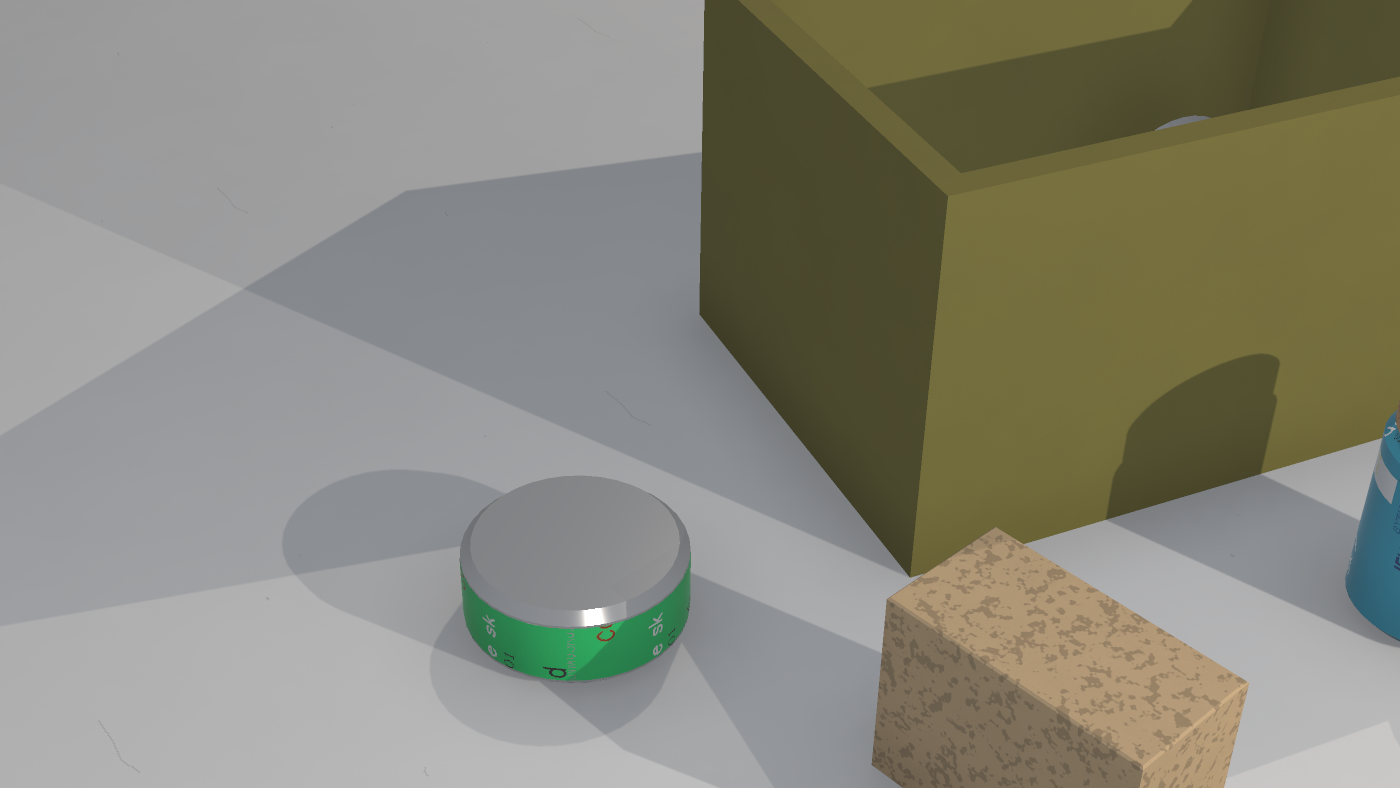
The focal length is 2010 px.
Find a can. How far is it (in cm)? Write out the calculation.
Position in the image: (575, 579)
Opposite edges: (461, 579), (690, 579)
Size in the image = 690 - 461 = 229 px
Real size ≈ 8.3 cm
Distance from the camera = focal length · real size / size in the image = 2010 · 8.3 / 229 = 72.9 cm
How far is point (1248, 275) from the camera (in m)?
0.761
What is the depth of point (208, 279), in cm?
94.1
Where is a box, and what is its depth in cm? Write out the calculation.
Position in the image: (1042, 684)
Opposite edges: (881, 657), (1207, 657)
Size in the image = 1207 - 881 = 326 px
Real size ≈ 10.5 cm
Distance from the camera = focal length · real size / size in the image = 2010 · 10.5 / 326 = 64.7 cm
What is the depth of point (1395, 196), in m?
0.771
